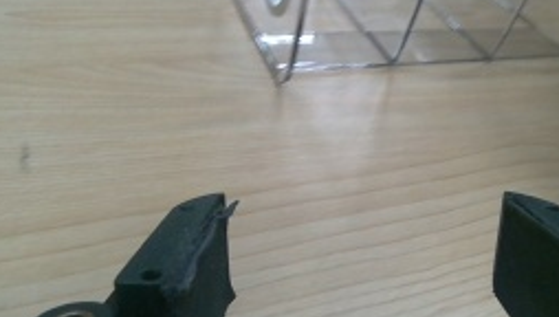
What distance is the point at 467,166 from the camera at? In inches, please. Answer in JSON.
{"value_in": 9.6}
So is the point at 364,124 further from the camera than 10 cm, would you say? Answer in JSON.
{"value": true}
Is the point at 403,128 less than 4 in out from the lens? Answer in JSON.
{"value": false}
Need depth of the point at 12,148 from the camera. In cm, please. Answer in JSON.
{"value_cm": 21.0}
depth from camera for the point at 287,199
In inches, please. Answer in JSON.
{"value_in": 8.3}
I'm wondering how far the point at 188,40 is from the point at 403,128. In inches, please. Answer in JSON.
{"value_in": 5.3}
